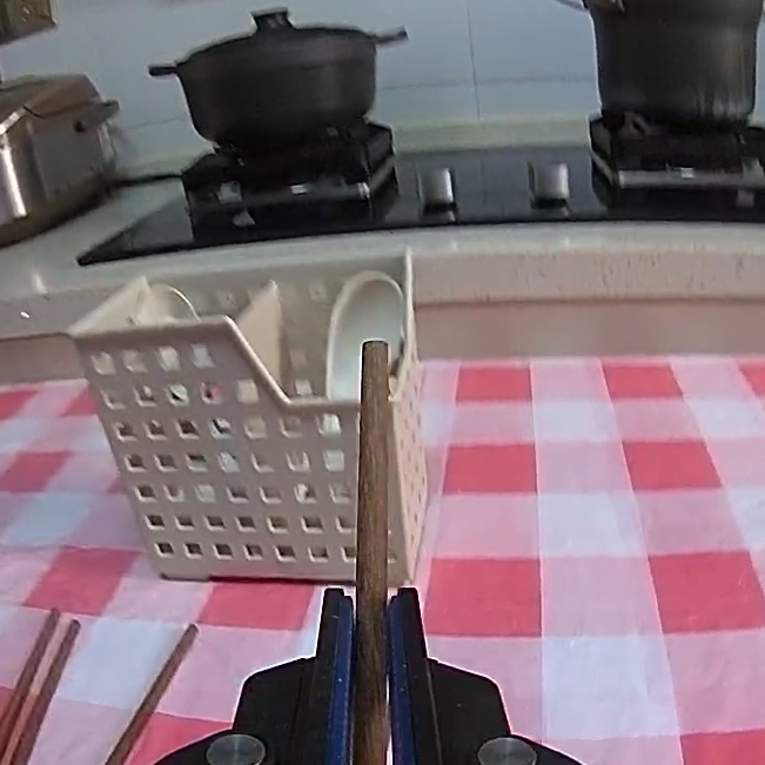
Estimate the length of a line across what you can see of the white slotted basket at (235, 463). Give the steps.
True size ≈ 15.8 cm
Edges: (238, 272), (267, 578)
Apparent size = √((267 - 238)² + (578 - 272)²) = 307 px
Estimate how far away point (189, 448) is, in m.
0.331
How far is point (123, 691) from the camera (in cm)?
31.1
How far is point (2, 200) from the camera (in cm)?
80.9
